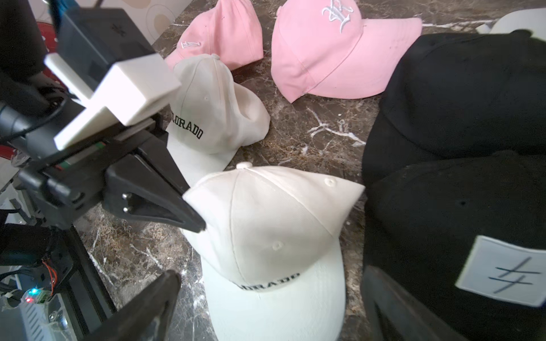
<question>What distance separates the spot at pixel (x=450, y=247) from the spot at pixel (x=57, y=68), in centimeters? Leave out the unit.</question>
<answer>27.4</answer>
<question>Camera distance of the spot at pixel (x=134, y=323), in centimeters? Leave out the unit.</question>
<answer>6.4</answer>
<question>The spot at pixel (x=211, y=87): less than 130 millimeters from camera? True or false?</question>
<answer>false</answer>
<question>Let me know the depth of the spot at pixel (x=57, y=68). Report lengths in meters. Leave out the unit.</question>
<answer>0.096</answer>
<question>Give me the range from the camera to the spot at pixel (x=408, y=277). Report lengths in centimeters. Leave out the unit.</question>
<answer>18.3</answer>
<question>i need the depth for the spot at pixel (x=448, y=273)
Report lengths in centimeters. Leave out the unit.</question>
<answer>15.4</answer>
